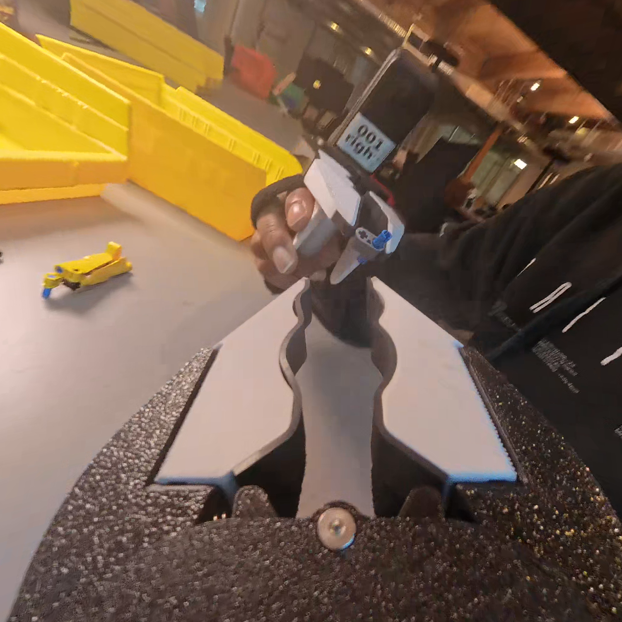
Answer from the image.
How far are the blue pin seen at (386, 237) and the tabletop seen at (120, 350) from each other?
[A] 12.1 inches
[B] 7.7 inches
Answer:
[B] 7.7 inches
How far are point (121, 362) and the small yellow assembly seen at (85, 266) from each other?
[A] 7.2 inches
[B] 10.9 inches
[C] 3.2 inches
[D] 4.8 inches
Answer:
[C] 3.2 inches
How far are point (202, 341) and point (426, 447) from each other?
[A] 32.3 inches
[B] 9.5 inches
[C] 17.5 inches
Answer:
[B] 9.5 inches
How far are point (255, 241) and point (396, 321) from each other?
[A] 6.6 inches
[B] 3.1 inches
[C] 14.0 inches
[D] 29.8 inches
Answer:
[A] 6.6 inches
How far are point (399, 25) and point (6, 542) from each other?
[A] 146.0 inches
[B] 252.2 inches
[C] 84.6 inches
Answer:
[B] 252.2 inches
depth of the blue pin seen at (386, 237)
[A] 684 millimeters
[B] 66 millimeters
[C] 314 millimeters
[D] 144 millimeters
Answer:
[D] 144 millimeters
